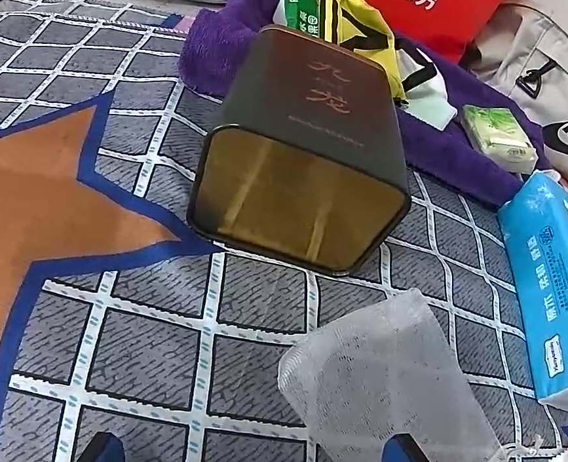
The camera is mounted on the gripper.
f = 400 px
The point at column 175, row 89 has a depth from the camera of 23.2 centimeters.
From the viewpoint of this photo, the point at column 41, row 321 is 12.4 centimeters away.
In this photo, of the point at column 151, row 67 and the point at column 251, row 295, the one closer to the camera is the point at column 251, row 295.
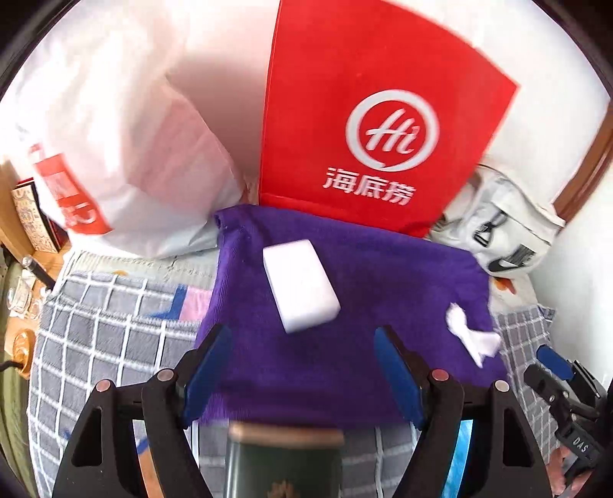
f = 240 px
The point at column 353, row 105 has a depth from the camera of 15.4 centimeters.
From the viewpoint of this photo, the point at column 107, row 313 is 18.3 centimeters away.
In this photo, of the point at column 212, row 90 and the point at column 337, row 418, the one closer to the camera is the point at column 337, row 418.
